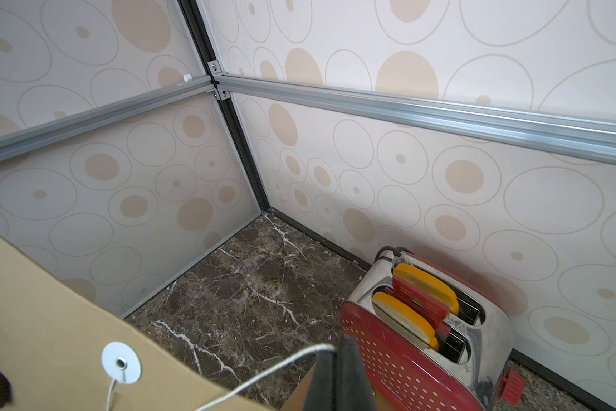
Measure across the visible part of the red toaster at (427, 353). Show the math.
Actual size ≈ 24.3 cm
Endpoints: (390, 402), (477, 290)
Apparent size = √((477 − 390)² + (402 − 290)²) = 142 px
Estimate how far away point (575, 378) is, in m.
0.45
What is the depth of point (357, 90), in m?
0.42
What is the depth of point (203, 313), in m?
0.62
